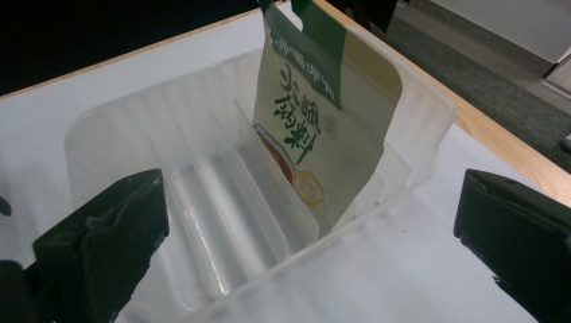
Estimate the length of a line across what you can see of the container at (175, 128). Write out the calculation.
Real size ≈ 15.3 cm
Edge pixels: (225, 62), (306, 256)
Size in pixels = √((306 - 225)² + (256 - 62)²) = 210 px
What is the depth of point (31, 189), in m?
0.266
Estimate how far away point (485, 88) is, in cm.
124.9
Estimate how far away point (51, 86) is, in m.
0.345
